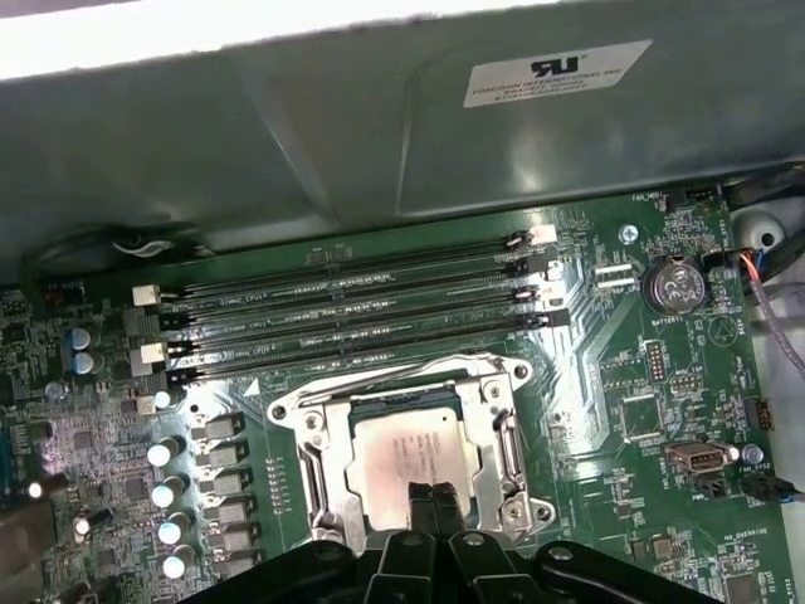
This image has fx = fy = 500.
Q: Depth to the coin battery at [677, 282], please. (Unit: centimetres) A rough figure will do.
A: 19 centimetres.
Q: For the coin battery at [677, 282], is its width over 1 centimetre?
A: Yep.
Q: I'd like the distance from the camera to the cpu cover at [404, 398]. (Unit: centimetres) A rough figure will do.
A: 19 centimetres.
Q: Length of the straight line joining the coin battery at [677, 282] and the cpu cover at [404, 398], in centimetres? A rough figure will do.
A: 12 centimetres.
